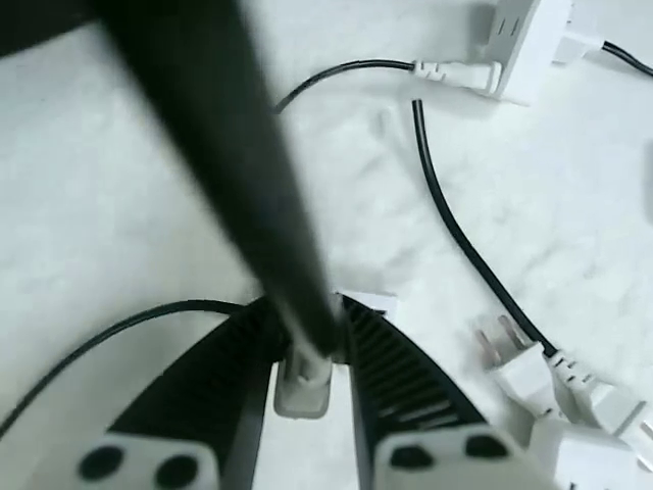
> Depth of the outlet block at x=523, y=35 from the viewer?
0.201m
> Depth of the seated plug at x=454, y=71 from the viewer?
0.210m
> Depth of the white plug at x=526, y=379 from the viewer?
0.181m
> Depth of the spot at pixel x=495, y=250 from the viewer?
0.210m
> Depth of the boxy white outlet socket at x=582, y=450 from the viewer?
0.158m
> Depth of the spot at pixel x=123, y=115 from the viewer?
0.217m
